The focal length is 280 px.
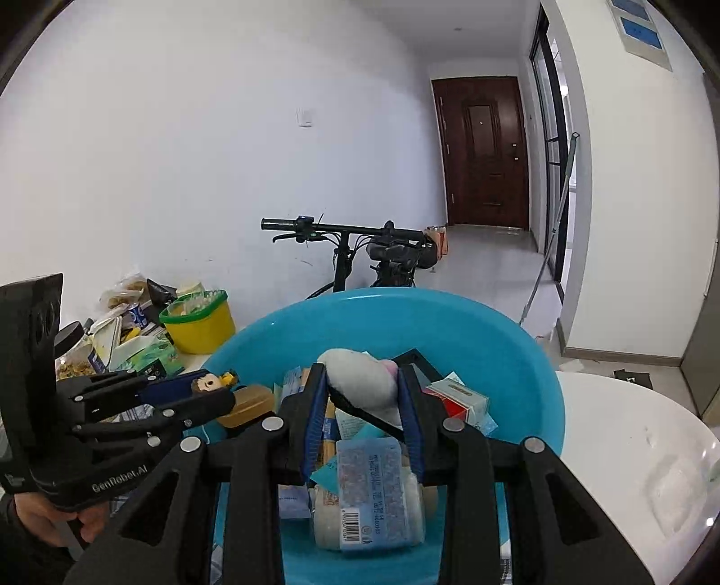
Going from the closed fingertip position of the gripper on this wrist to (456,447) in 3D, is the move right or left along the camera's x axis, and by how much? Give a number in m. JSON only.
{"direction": "right", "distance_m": 0.027}

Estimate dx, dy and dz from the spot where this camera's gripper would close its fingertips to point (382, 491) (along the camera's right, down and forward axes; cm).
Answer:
(1.4, 7.7, 0.8)

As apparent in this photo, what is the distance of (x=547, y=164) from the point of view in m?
2.053

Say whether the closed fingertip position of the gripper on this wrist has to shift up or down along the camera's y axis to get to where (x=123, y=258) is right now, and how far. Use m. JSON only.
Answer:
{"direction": "up", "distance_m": 0.151}

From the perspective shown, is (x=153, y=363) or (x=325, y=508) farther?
(x=153, y=363)

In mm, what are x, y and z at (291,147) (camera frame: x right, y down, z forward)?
(-287, -661, 1041)

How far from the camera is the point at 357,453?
0.158 metres

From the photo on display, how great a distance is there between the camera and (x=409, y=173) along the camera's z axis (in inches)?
89.48

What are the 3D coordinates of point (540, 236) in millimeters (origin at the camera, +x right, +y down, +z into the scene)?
(2039, -717, 2553)

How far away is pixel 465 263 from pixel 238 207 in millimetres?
2328

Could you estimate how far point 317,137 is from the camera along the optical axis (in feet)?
3.859

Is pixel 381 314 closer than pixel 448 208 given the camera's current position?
Yes

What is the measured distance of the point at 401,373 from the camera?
0.358ft

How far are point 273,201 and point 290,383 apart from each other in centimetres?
90.2

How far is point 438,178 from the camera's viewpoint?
3176 millimetres

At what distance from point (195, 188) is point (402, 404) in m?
0.896

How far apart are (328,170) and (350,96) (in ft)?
1.896

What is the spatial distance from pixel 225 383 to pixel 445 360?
9.93 inches

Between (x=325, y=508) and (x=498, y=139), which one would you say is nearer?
(x=325, y=508)

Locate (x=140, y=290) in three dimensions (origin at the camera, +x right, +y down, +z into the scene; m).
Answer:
(-0.544, -0.025, 0.535)

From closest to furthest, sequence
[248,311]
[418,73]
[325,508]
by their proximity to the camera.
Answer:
[325,508] < [248,311] < [418,73]

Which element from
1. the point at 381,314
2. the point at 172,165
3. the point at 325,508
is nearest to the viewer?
the point at 325,508

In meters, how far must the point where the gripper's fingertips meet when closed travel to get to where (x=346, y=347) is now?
0.244

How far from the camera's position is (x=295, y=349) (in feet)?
1.157

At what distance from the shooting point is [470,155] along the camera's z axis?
10.423 ft

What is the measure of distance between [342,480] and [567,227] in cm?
244.9

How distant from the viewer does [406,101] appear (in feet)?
6.887
